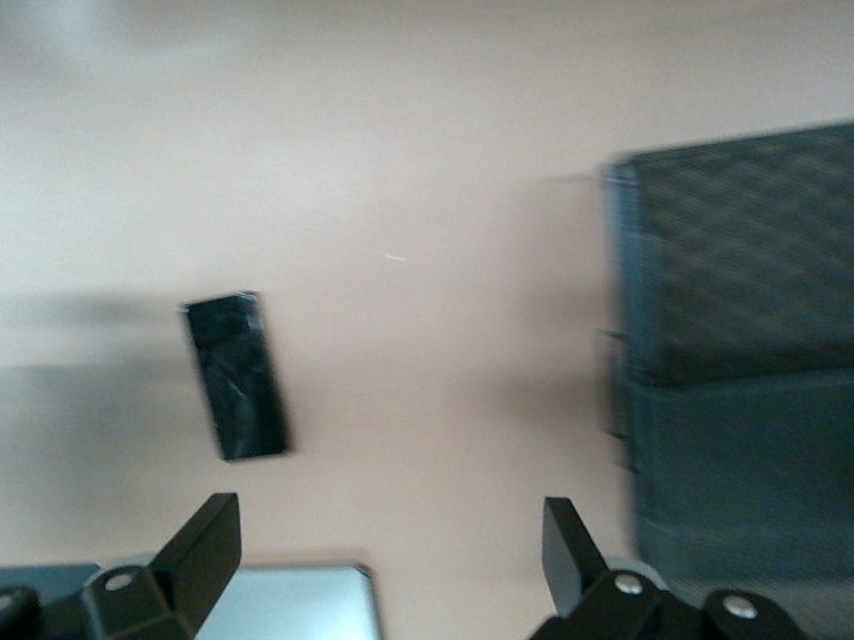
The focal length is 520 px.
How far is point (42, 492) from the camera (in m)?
0.547
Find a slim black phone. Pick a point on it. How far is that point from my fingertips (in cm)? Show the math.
Where the fingertips would meet: at (396, 510), depth ≈ 16.4 cm
Slim black phone: at (236, 378), depth ≈ 48.5 cm
Forward = object depth − fingertip depth = 48.5 − 16.4 = 32.1 cm
Right of the fingertips ≈ -17.1 cm
Down from the fingertips ≈ -0.7 cm
Straight-line distance = √(forward² + right² + down²) = √(32.1² + (-17.1)² + (-0.7)²) = 36.4 cm
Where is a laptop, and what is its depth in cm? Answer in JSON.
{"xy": [300, 604], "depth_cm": 51.6}
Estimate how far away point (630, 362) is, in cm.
34.4
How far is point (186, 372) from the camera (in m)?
0.495
